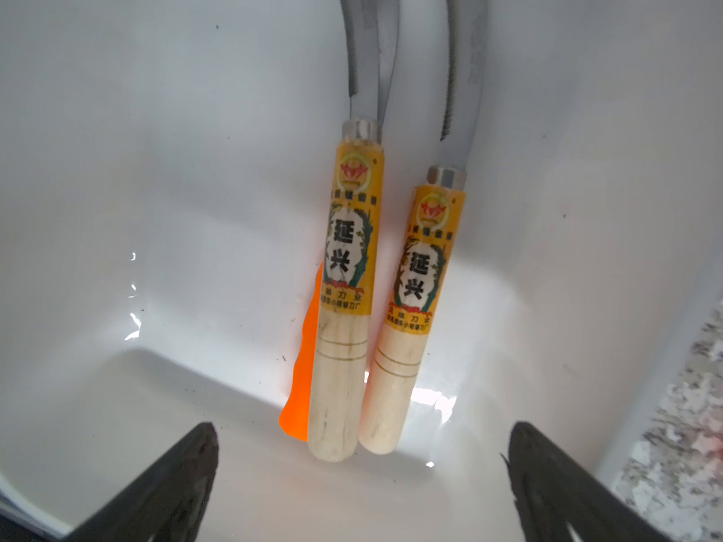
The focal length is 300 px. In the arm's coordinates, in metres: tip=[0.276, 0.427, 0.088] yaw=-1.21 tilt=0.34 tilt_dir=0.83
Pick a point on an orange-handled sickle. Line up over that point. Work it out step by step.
Orange-handled sickle: pixel (294, 414)
Where the gripper would land: (375, 356)
Offset right in the image ≈ -0.044 m
Offset up in the image ≈ -0.035 m
Image right, in the arm's axes = (cos(yaw), sin(yaw)) = (cos(-1.21), sin(-1.21)) = (0.353, -0.936)
Image up, in the arm's axes = (-sin(yaw), cos(yaw)) = (0.936, 0.353)
Move = offset right × image right + offset up × image up = -0.044 × (0.353, -0.936) + (-0.035) × (0.936, 0.353) = (-0.048, 0.029) m
Goal = tip + move = (0.276, 0.427) + (-0.048, 0.029) = (0.228, 0.456) m
Length of the move = √((-0.048)² + 0.029²) = 0.056 m
Lined up before the move (within 0.02 m)? 0.056 ≥ 0.02, so no
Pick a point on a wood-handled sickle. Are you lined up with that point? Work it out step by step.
Wood-handled sickle: pixel (438, 198)
Where the gripper would land: (375, 356)
Offset right in the image ≈ 0.027 m
Offset up in the image ≈ 0.073 m
Image right, in the arm's axes = (cos(yaw), sin(yaw)) = (cos(-1.21), sin(-1.21)) = (0.353, -0.936)
Image up, in the arm's axes = (-sin(yaw), cos(yaw)) = (0.936, 0.353)
Move = offset right × image right + offset up × image up = 0.027 × (0.353, -0.936) + 0.073 × (0.936, 0.353) = (0.078, 0.000) m
Goal = tip + move = (0.276, 0.427) + (0.078, 0.000) = (0.354, 0.427) m
Length of the move = √(0.078² + 0.000²) = 0.078 m
Lined up (within 0.02 m)? 0.078 ≥ 0.02, so no
